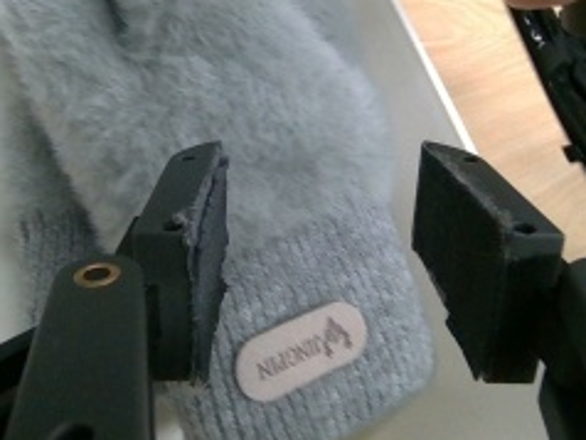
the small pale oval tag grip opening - 17 mm
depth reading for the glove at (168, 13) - 151 mm
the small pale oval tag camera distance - 147 mm
